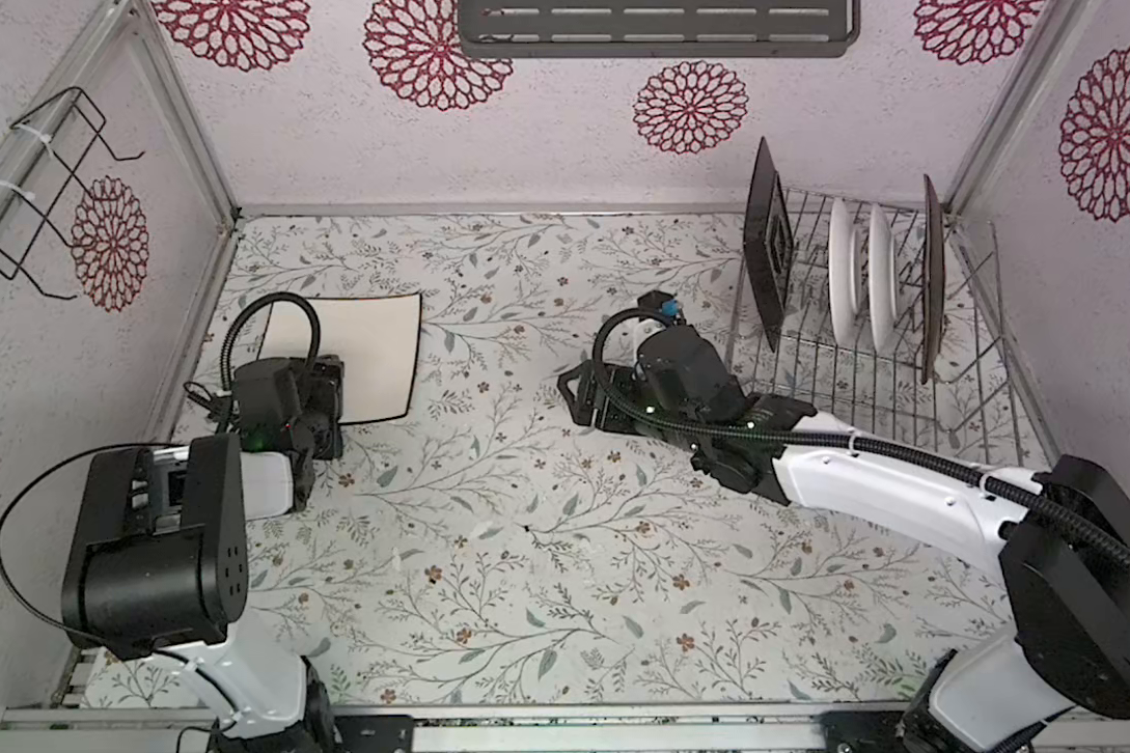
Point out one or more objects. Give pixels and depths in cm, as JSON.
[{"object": "black square floral plate", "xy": [768, 238], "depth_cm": 92.9}, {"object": "black square plate yellow rim", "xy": [935, 238], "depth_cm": 93.1}, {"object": "wire dish rack", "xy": [900, 322], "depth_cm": 101.3}, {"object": "round plate red rim", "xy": [883, 247], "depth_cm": 98.2}, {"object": "white round plate", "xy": [844, 244], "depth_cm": 98.2}]
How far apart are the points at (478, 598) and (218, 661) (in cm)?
37.1
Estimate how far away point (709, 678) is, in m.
0.81
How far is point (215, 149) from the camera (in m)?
1.18
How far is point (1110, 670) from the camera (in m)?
0.44
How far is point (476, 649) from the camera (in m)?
0.83
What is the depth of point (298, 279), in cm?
115.3
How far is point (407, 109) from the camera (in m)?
1.13
